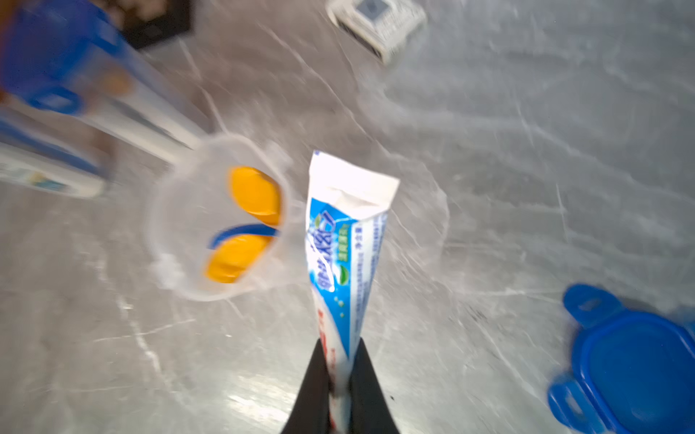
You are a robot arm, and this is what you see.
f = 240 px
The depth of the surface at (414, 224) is 0.243 m.
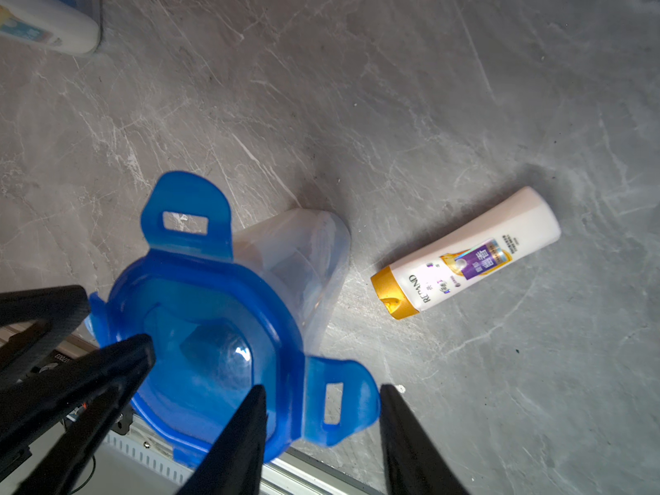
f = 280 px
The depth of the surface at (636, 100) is 0.167 m.
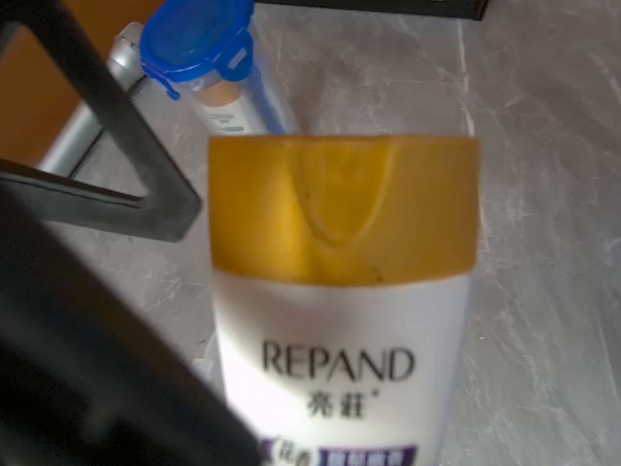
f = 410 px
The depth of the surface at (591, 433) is 0.245 m.
